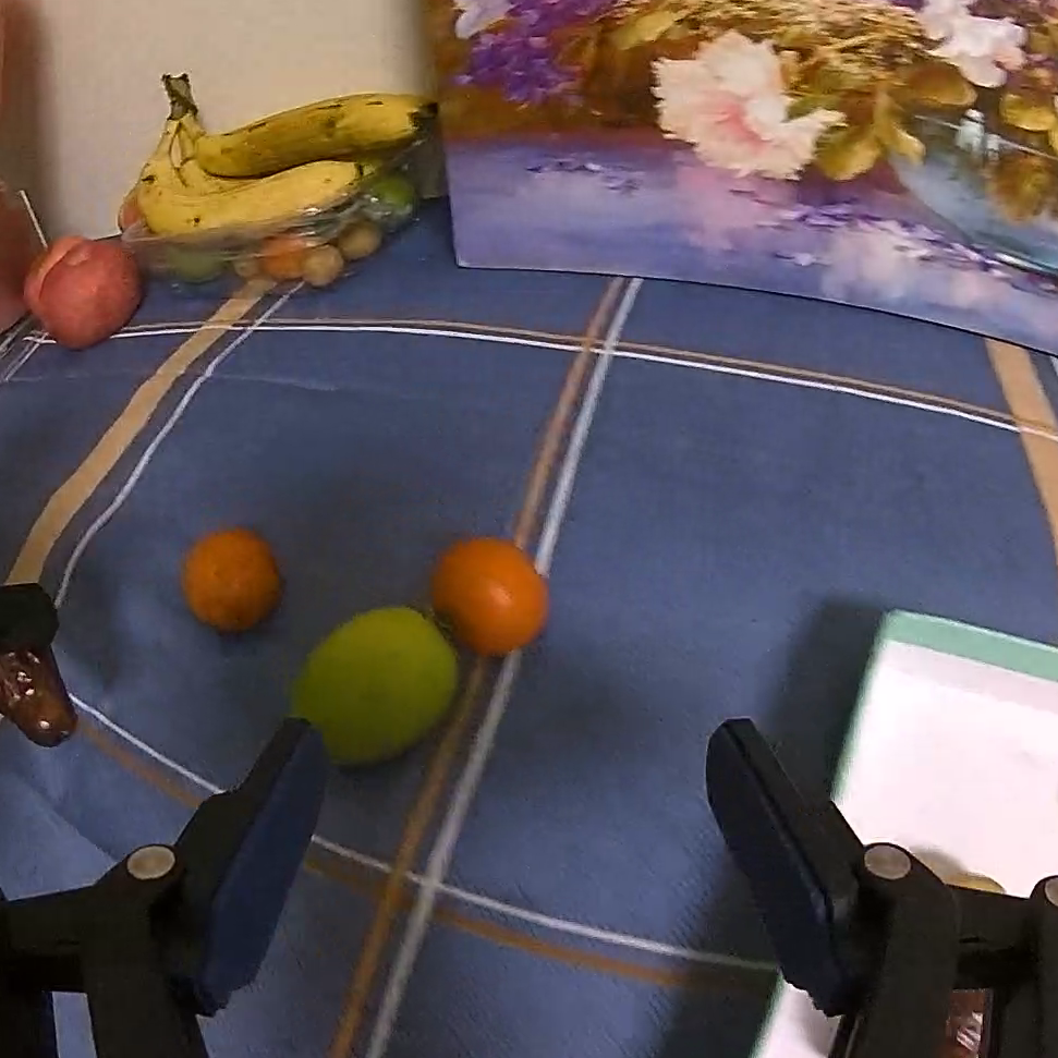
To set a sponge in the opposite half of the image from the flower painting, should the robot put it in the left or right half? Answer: Left.
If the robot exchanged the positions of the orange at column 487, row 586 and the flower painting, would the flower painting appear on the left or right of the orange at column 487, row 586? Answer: Left.
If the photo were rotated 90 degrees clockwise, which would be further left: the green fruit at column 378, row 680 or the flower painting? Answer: The green fruit.
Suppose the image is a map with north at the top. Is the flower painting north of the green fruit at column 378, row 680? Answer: Yes.
